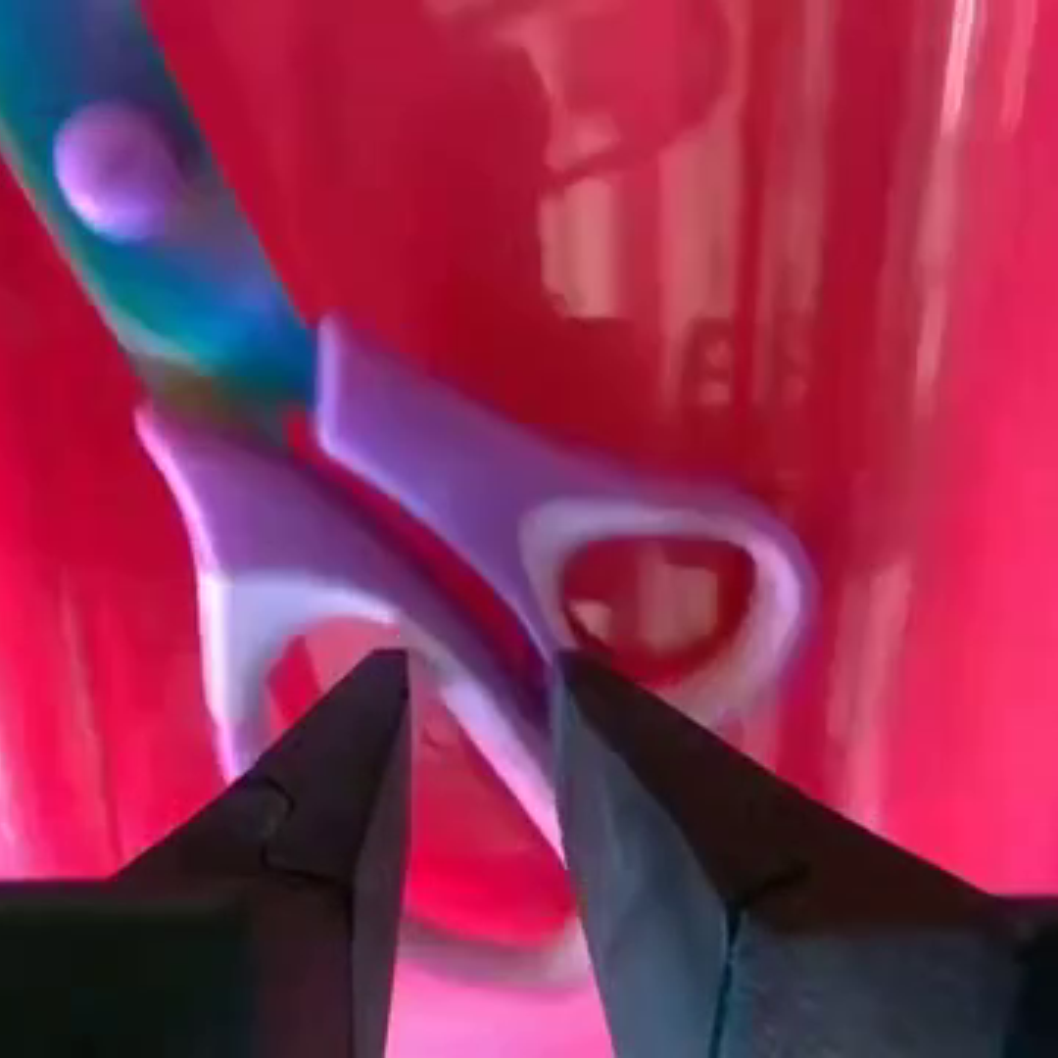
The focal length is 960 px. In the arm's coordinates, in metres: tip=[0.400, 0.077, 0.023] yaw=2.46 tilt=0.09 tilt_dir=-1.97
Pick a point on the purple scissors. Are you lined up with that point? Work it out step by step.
Purple scissors: pixel (471, 636)
Going straight down, the gripper lands at: (490, 673)
Gap right in the picture ≈ -0.002 m
Gap up in the picture ≈ 0.005 m
Picture right, in the arm's axes = (cos(yaw), sin(yaw)) = (cos(2.46), sin(2.46)) = (-0.777, 0.630)
Picture up, in the arm's axes = (-sin(yaw), cos(yaw)) = (-0.630, -0.777)
Move = gap right × picture right + gap up × picture up = -0.002 × (-0.777, 0.630) + 0.005 × (-0.630, -0.777) = (-0.002, -0.005) m
Target = tip + move = (0.400, 0.077) + (-0.002, -0.005) = (0.398, 0.072) m
Length of the move = √((-0.002)² + (-0.005)²) = 0.005 m
Lined up (within 0.02 m)? 0.005 < 0.02, so yes
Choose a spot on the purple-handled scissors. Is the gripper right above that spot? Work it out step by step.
Purple-handled scissors: pixel (324, 407)
Going straight down, the gripper lands at: (490, 673)
Gap right in the picture ≈ -0.020 m
Gap up in the picture ≈ 0.033 m
Picture right, in the arm's axes = (cos(yaw), sin(yaw)) = (cos(2.46), sin(2.46)) = (-0.777, 0.630)
Picture up, in the arm's axes = (-sin(yaw), cos(yaw)) = (-0.630, -0.777)
Move = gap right × picture right + gap up × picture up = -0.020 × (-0.777, 0.630) + 0.033 × (-0.630, -0.777) = (-0.005, -0.038) m
Target = tip + move = (0.400, 0.077) + (-0.005, -0.038) = (0.395, 0.039) m
Length of the move = √((-0.005)² + (-0.038)²) = 0.038 m
Lined up (within 0.02 m)? 0.038 ≥ 0.02, so no
